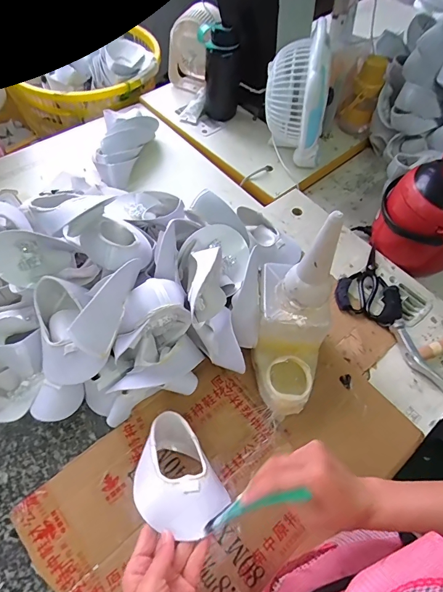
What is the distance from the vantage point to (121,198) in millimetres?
741

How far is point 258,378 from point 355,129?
0.777 m

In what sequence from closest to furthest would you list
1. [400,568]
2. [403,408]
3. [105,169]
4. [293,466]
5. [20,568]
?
[400,568], [293,466], [20,568], [403,408], [105,169]

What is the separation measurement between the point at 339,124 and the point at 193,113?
40.0 centimetres

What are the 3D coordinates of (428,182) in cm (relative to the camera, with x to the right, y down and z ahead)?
(39.5, -21.6, 71.0)

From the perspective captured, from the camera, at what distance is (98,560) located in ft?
1.548

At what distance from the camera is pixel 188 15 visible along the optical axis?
0.957 metres

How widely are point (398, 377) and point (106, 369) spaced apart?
49.7cm

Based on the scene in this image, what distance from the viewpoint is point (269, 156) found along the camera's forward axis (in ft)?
3.072

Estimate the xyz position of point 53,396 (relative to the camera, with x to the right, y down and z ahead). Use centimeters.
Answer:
(-24.3, 14.6, 53.7)

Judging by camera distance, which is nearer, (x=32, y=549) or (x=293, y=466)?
(x=293, y=466)

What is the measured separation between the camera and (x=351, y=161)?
983 mm

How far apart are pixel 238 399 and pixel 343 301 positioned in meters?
0.286

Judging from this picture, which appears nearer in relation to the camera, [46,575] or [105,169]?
[46,575]

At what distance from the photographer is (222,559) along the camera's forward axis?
1.571 feet

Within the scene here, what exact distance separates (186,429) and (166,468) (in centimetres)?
7.2

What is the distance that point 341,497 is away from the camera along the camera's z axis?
0.365m

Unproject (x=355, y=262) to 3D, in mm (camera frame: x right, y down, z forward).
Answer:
(280, -70, 775)

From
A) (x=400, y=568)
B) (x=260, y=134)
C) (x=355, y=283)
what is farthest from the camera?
(x=260, y=134)

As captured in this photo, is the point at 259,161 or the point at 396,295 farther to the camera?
the point at 259,161

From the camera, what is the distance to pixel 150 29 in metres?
1.166

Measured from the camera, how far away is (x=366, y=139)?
3.346ft

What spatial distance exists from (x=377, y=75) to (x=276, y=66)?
0.267m
